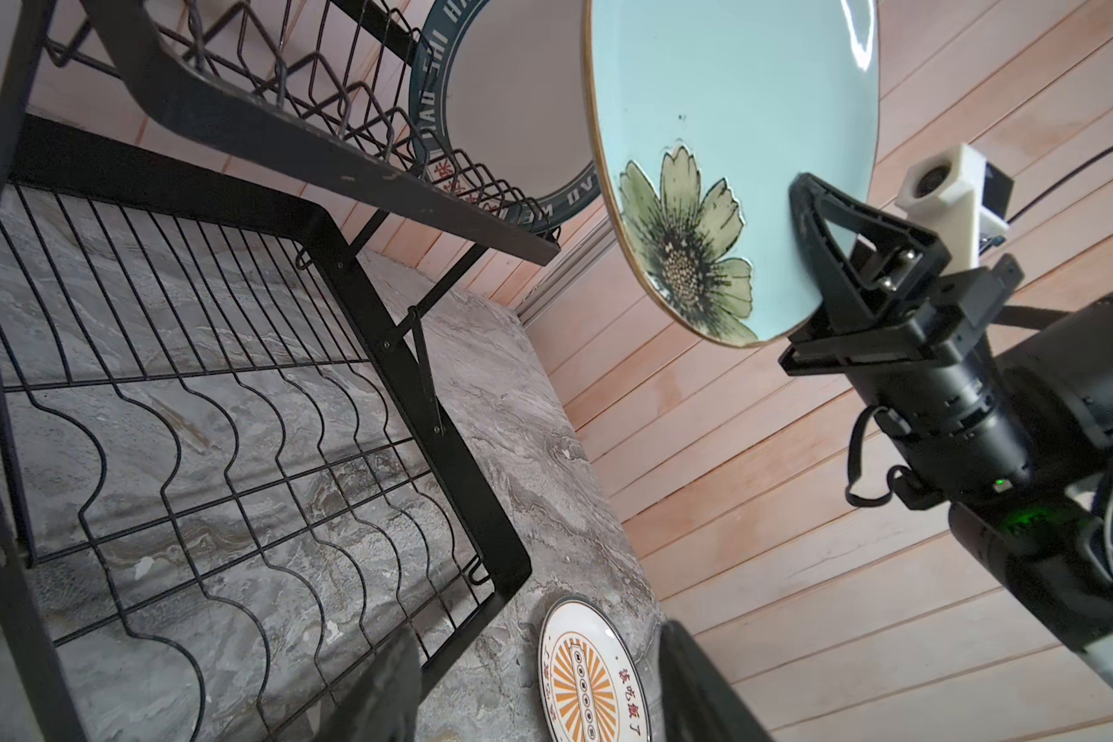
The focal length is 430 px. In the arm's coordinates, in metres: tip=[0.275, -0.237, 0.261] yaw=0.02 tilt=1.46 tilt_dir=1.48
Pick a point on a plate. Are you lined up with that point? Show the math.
Plate: at (729, 90)
Where the gripper would land if lowered vertically: below the image
Error right in the image ≈ -0.004 m
Error up in the image ≈ 0.172 m
Image right, in the arm's axes = (cos(yaw), sin(yaw)) = (cos(0.02), sin(0.02)) = (1.000, 0.020)
Image up, in the arm's axes = (-sin(yaw), cos(yaw)) = (-0.020, 1.000)
Move = error right × image right + error up × image up = -0.004 × (1.000, 0.020) + 0.172 × (-0.020, 1.000) = (-0.007, 0.172) m
New position = tip + move = (0.275, -0.237) + (-0.007, 0.172) = (0.268, -0.065) m
Distance to move = √((-0.007)² + 0.172²) = 0.172 m
Lined up (within 0.02 m)? 0.172 ≥ 0.02, so no
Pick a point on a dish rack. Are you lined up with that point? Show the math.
Dish rack: at (238, 528)
Where the gripper would land if lowered vertically: below the image
Error right in the image ≈ -0.043 m
Error up in the image ≈ 0.147 m
Image right, in the arm's axes = (cos(yaw), sin(yaw)) = (cos(0.02), sin(0.02)) = (1.000, 0.020)
Image up, in the arm's axes = (-sin(yaw), cos(yaw)) = (-0.020, 1.000)
Move = error right × image right + error up × image up = -0.043 × (1.000, 0.020) + 0.147 × (-0.020, 1.000) = (-0.046, 0.146) m
New position = tip + move = (0.275, -0.237) + (-0.046, 0.146) = (0.229, -0.091) m
Distance to move = √((-0.046)² + 0.146²) = 0.153 m
Lined up (within 0.02 m)? 0.153 ≥ 0.02, so no
